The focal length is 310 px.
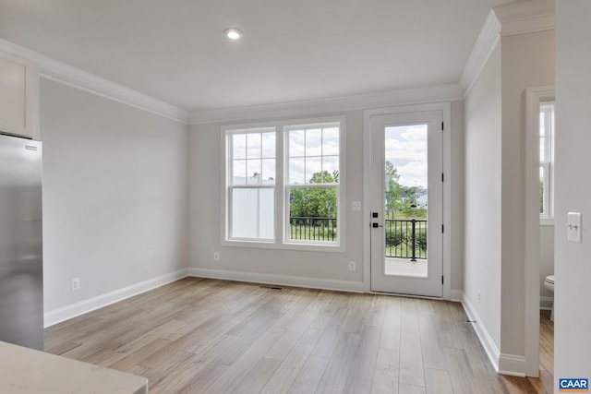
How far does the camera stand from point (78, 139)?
3428 mm

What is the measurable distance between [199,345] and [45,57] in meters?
3.06

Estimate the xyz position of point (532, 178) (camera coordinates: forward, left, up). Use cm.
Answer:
(223, -169, 13)

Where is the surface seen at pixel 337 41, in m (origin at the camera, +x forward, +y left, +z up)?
(2.71, -0.36, 1.35)

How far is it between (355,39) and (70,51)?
2.60 m

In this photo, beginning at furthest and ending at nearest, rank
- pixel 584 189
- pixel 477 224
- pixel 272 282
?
pixel 272 282 → pixel 477 224 → pixel 584 189

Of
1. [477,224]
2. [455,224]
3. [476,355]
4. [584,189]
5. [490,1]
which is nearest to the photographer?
[584,189]

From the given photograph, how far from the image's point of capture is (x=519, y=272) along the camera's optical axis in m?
2.28

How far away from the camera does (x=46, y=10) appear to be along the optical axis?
225 centimetres

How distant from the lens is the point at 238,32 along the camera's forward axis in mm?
2555

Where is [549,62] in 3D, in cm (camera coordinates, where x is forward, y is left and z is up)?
(220, -179, 95)

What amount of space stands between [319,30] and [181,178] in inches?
131

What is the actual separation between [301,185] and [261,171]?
27.3 inches

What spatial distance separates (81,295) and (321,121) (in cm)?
361

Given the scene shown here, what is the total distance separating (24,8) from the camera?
7.30 ft

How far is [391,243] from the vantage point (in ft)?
13.6

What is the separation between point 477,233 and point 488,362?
1148 mm

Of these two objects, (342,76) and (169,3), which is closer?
(169,3)

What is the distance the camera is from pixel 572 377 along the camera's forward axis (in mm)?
1372

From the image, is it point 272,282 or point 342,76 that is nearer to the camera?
point 342,76

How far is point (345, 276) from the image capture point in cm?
431

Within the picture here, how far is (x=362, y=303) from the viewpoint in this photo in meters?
3.82

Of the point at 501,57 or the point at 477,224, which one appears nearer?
the point at 501,57
